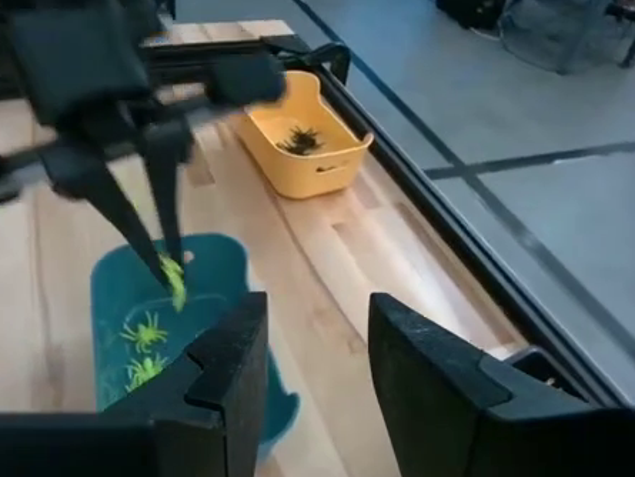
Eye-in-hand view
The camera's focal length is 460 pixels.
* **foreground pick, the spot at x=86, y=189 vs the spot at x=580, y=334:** the spot at x=86, y=189
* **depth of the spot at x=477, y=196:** 2.0 m
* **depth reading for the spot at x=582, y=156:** 2.3 m
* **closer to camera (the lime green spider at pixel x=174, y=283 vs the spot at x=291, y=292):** the lime green spider at pixel x=174, y=283
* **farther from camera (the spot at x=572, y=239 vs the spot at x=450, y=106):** the spot at x=450, y=106
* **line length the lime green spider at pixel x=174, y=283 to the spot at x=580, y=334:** 1.6 m
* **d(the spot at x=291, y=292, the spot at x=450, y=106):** 2.4 m
